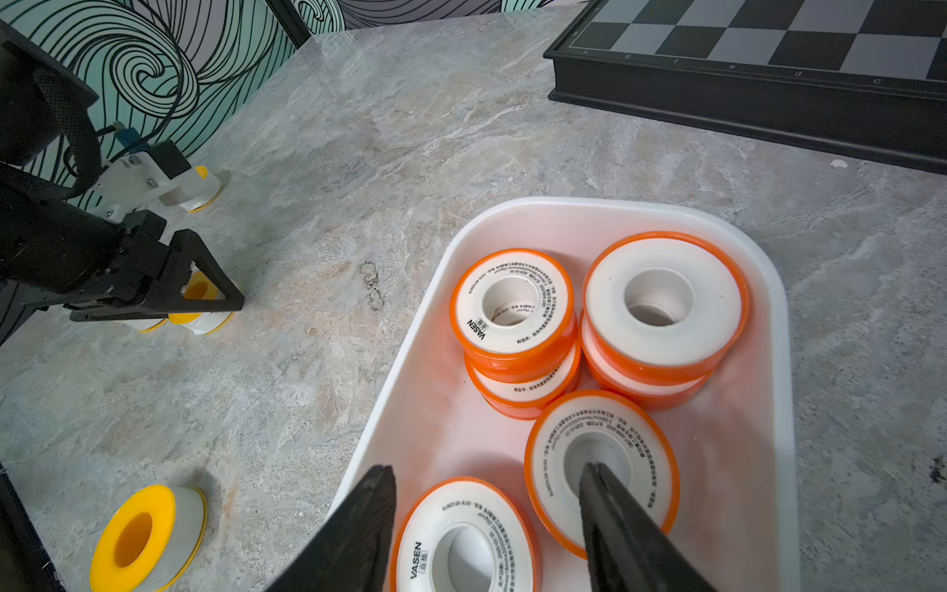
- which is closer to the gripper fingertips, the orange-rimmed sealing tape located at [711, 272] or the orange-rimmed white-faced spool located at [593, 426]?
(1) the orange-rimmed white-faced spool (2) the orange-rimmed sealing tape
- 1
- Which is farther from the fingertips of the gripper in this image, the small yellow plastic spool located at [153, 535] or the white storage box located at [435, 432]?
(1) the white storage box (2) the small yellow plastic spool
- 2
